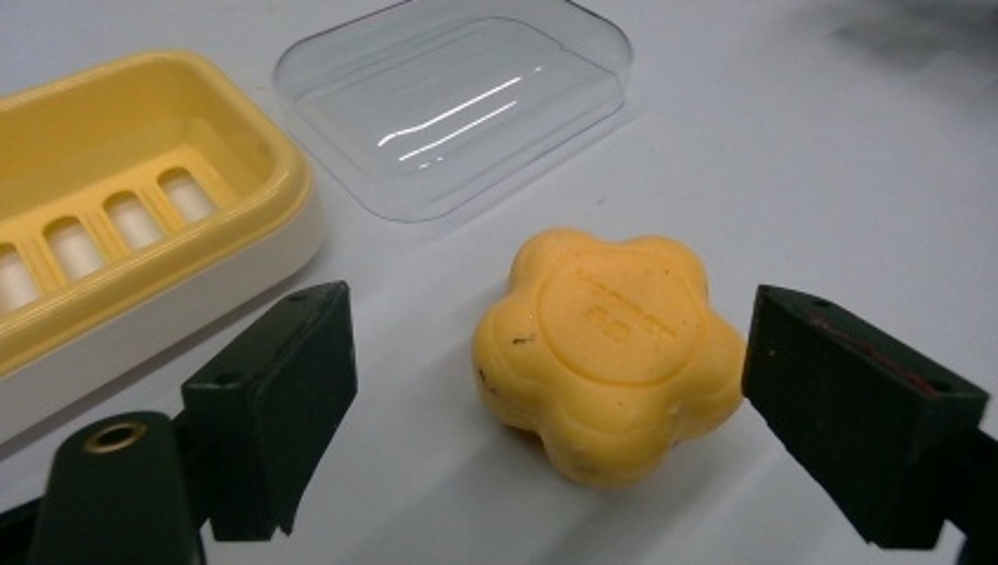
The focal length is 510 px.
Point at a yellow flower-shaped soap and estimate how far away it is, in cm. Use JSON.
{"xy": [606, 351], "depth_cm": 11.0}
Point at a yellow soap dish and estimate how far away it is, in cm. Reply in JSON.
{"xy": [130, 201], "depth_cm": 16.8}
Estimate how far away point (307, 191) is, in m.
0.142
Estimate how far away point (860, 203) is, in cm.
18.9
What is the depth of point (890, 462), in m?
0.064
